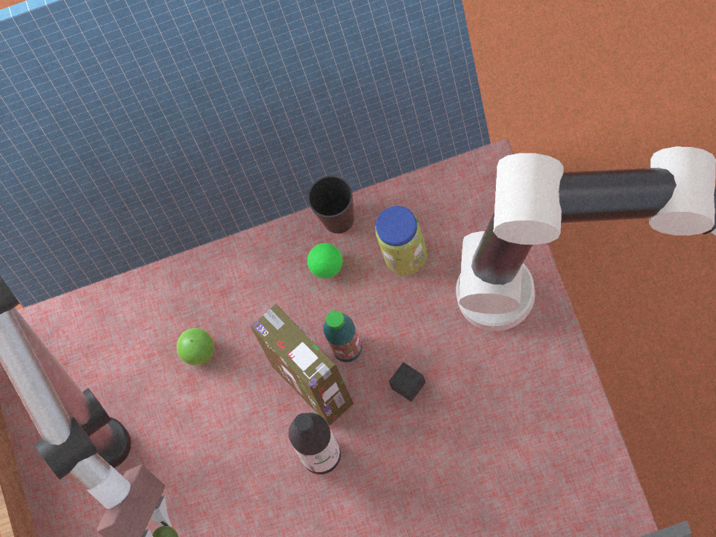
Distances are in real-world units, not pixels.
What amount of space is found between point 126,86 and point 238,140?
1.248 ft

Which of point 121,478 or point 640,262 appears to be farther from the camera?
point 640,262

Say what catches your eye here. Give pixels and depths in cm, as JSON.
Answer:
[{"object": "bottle", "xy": [342, 336], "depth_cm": 384.0}, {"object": "box", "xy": [302, 364], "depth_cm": 372.5}]

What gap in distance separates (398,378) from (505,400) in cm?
18.7

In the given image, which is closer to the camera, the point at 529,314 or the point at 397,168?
the point at 529,314

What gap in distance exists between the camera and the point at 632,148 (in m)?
4.82

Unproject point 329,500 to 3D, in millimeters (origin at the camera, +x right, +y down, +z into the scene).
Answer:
(-49, 396, 3863)

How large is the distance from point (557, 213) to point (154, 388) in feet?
2.87

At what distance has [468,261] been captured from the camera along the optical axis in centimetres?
382.5

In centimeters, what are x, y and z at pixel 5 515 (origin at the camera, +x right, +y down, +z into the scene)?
(-58.3, 40.9, 374.0)

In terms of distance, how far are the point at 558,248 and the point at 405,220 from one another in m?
0.96

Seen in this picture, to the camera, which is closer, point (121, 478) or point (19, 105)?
point (121, 478)

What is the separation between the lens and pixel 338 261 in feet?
13.02

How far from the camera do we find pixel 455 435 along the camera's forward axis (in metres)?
3.87

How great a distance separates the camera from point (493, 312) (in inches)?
152.46

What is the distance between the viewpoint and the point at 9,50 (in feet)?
12.45

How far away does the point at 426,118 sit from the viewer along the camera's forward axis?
14.845 feet

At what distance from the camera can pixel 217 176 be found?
446.8cm
